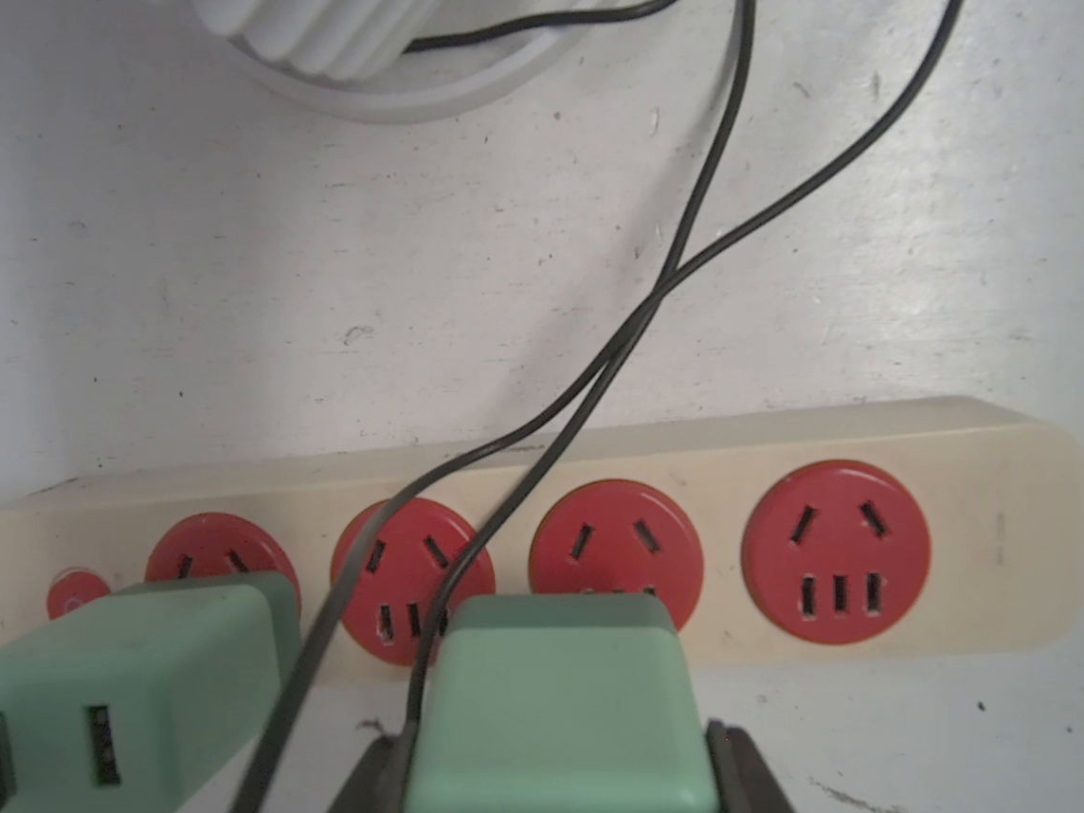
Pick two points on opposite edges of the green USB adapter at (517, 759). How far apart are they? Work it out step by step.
True size ≈ 3.6 cm
Edge pixels: (413, 759), (709, 759)
Size in pixels = 709 − 413 = 296 px
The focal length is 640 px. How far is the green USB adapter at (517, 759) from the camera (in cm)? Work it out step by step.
Depth = focal length × true size / size in pixels = 640 × 3.6 / 296 = 7.8 cm
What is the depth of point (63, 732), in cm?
10.0
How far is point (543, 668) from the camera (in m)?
0.093
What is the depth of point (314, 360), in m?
0.166
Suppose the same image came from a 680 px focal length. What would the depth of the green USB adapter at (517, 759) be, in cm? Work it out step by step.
Depth = focal length × true size / size in pixels = 680 × 3.6 / 296 = 8.3 cm
